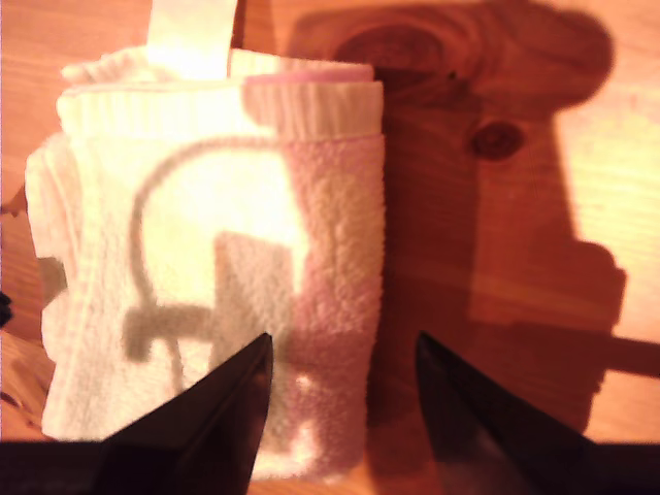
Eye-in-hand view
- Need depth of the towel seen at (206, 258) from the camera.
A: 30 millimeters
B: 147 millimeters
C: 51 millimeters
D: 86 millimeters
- B
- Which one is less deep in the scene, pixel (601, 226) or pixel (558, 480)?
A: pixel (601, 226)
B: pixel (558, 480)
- B
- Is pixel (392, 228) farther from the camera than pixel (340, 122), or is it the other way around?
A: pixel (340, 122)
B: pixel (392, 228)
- B
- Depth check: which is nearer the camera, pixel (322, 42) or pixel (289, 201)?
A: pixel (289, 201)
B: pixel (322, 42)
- A
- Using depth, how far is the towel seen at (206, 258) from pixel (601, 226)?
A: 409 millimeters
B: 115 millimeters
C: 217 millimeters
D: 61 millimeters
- B
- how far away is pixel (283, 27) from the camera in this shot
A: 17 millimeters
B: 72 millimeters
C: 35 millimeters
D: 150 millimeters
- D
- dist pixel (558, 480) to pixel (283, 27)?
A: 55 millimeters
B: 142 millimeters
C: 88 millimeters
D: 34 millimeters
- B
